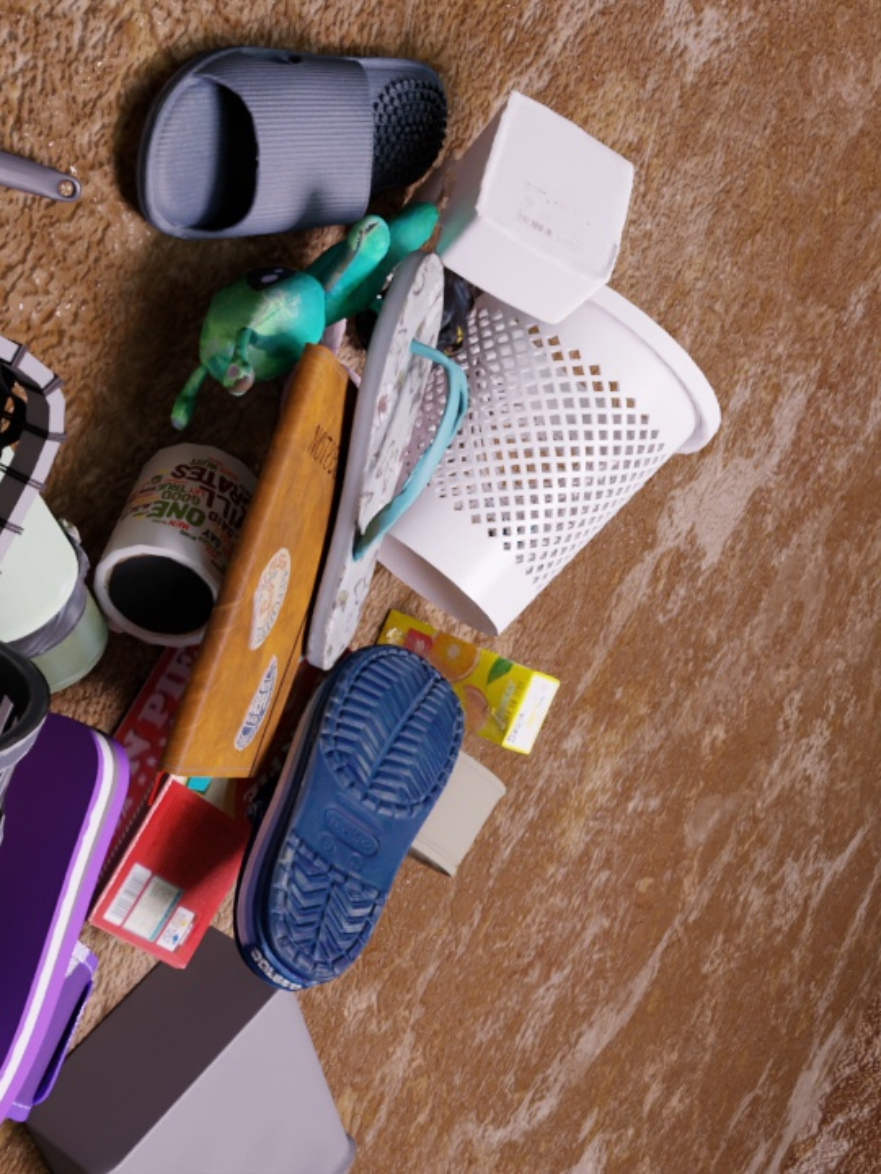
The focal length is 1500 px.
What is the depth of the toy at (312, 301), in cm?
83.7
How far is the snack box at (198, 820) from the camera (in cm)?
94.6
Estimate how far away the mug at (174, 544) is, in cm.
84.6
